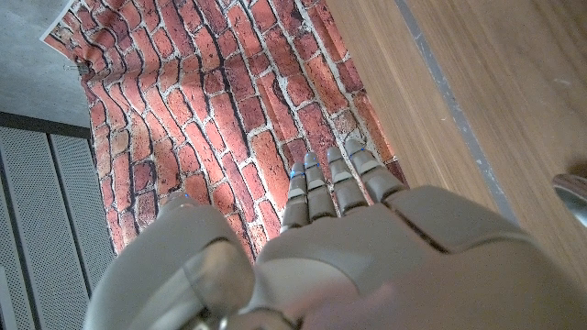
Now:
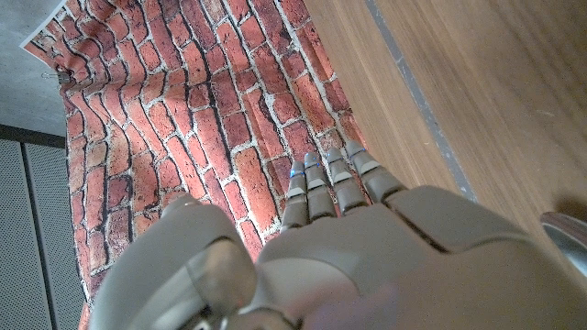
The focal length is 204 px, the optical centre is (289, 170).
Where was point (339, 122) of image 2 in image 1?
[353, 103]
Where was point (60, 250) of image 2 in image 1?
[90, 233]
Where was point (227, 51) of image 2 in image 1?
[239, 35]
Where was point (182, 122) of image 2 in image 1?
[199, 108]
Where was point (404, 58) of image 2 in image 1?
[424, 34]
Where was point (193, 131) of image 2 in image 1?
[210, 116]
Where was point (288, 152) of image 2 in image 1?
[303, 134]
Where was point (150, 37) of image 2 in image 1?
[163, 24]
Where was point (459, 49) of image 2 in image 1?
[479, 22]
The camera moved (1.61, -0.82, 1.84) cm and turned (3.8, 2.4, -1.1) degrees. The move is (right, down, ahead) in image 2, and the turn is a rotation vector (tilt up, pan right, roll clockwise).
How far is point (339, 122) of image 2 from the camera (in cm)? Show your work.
Same point in image 1: (353, 103)
Lens distortion: small
Corrected for the turn = (353, 103) rotated by (-3.8, -2.4, 1.1) degrees = (344, 120)
Parallax in x = 344 - 339 = 5 px, too small to triangulate
Depth by eye ≈ 50.9 cm
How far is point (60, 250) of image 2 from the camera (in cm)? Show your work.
Same point in image 1: (90, 233)
Lens distortion: small, but non-square pixels can throw off triangulation
Depth by eye ≈ 109.5 cm
